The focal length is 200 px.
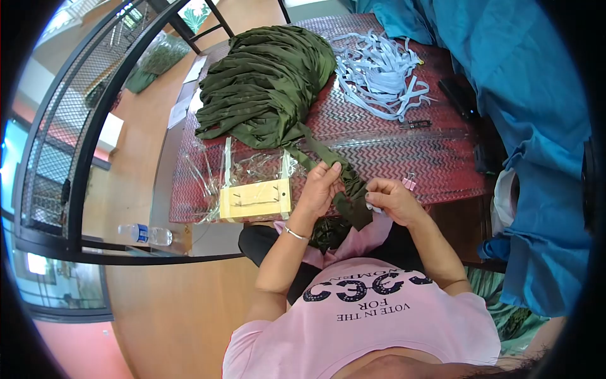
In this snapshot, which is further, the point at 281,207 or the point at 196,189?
the point at 196,189

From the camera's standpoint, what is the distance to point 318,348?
18.0 cm

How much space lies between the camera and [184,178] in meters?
0.589

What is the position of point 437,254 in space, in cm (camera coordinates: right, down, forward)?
(26.8, 13.4, 29.4)

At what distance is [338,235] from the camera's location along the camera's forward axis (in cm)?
60.0

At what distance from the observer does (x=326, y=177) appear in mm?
355

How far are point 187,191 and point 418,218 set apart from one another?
649 millimetres

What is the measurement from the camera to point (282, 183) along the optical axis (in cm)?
46.7

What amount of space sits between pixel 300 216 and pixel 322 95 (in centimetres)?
36.6

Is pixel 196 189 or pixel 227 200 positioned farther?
pixel 196 189

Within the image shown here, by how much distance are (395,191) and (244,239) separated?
441 millimetres

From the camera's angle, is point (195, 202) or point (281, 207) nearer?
point (281, 207)

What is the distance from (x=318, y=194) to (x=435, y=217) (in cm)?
71.3

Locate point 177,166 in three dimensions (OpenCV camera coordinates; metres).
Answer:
(-0.449, -0.069, 0.610)

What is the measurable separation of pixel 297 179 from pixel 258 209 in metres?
0.122

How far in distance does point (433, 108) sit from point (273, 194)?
0.508 meters

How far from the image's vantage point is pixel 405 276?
0.268 metres

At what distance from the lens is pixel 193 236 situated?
0.560 meters

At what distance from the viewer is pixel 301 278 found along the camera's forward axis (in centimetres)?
58.9

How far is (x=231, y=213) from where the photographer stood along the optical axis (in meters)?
0.480

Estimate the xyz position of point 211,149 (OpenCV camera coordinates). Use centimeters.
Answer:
(-28.8, -11.7, 58.3)
